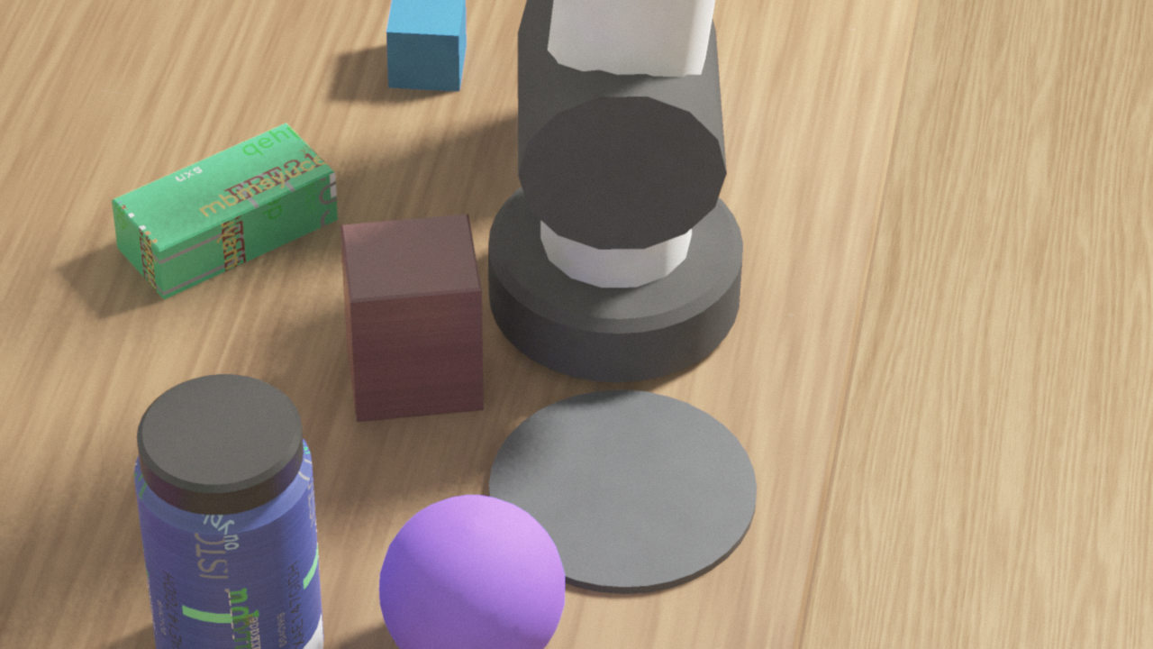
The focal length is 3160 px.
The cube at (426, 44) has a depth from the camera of 1.36 metres.
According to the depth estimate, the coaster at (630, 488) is 1.21 metres from the camera.
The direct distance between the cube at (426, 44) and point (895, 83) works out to 0.21 metres.
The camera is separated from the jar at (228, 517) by 1.06 metres.
